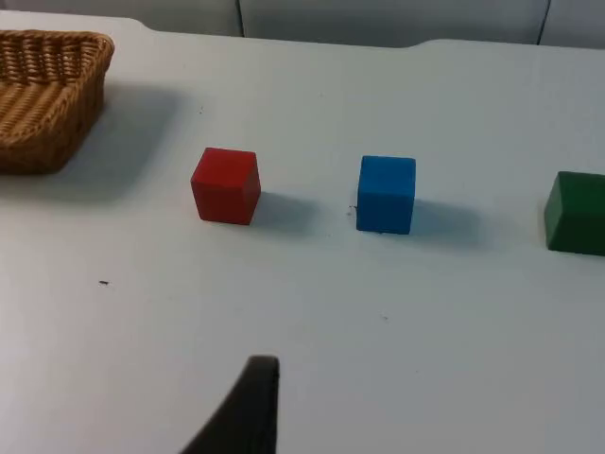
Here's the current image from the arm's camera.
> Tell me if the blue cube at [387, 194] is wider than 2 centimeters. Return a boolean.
true
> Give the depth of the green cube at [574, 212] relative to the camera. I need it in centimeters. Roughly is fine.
about 47 centimeters
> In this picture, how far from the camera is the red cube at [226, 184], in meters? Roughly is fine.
about 0.51 meters
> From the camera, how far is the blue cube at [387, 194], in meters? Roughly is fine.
about 0.49 meters
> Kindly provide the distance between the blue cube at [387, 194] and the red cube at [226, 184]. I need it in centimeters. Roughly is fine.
about 14 centimeters
